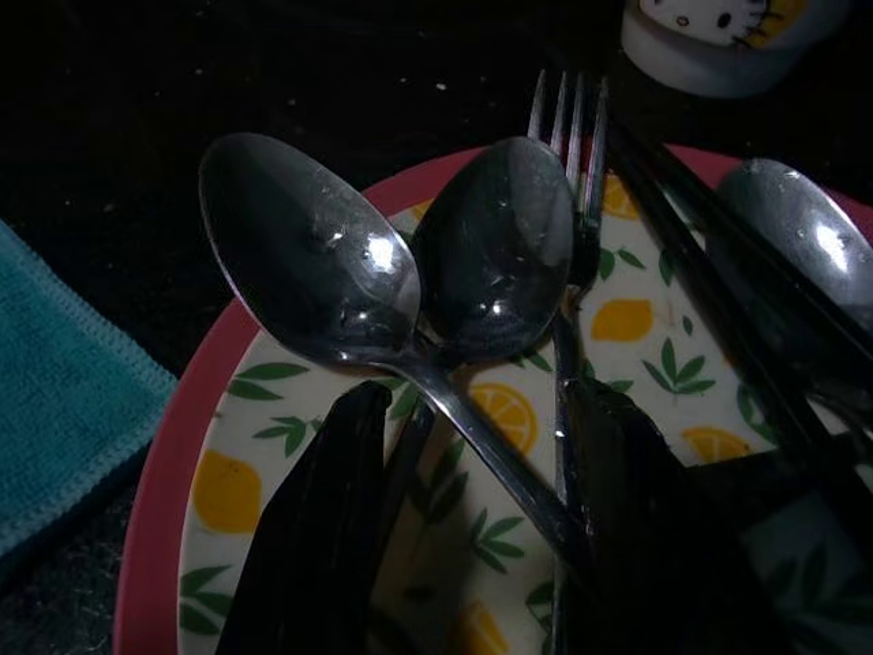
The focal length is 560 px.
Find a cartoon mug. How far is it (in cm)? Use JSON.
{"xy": [719, 48], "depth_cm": 20.3}
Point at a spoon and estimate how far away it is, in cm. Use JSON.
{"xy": [314, 259], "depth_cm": 12.2}
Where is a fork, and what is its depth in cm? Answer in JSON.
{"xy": [565, 139], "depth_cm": 16.3}
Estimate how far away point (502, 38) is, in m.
0.240
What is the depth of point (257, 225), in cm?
12.2
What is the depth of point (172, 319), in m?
0.147
